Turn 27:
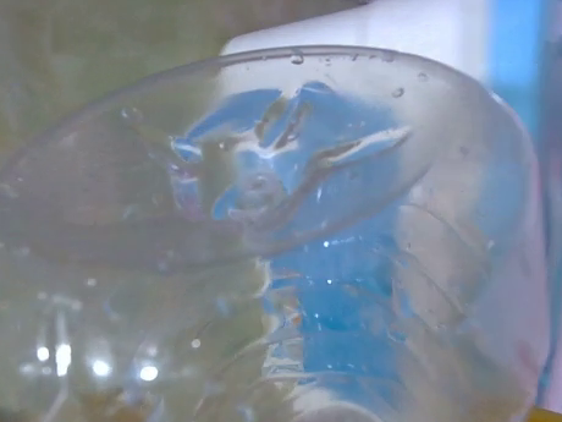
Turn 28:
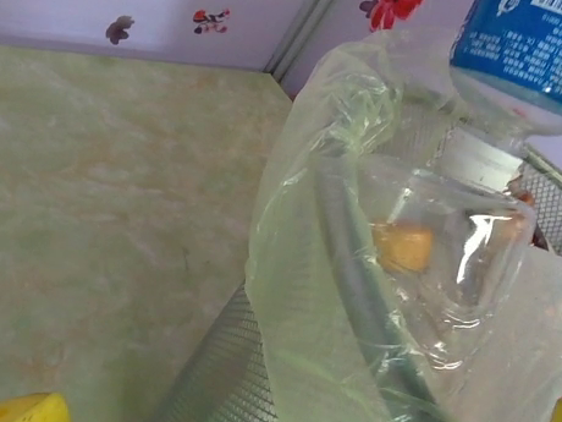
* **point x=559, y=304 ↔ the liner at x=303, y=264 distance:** 12.2 centimetres
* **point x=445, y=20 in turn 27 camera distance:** 19.4 centimetres
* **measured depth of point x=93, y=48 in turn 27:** 23.1 centimetres
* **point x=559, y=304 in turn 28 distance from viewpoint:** 18.4 centimetres
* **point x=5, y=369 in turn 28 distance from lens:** 31.8 centimetres
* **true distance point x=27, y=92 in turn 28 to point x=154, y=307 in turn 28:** 26.6 centimetres
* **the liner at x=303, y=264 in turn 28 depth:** 12.6 centimetres
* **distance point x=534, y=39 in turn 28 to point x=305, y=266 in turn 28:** 12.1 centimetres
